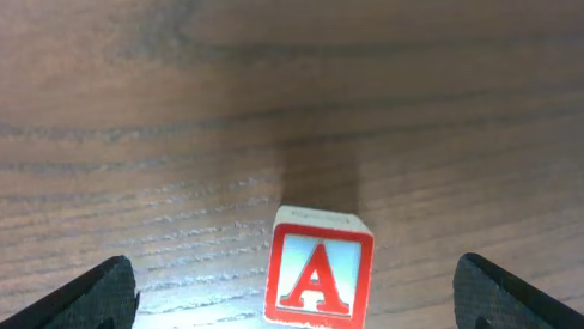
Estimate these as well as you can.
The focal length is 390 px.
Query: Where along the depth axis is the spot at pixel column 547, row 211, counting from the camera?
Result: 14.4 centimetres
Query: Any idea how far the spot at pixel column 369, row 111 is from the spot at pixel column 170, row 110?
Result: 7.3 centimetres
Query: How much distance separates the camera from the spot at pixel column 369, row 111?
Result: 14.2 centimetres
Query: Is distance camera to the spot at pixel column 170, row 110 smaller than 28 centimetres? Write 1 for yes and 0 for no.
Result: 1
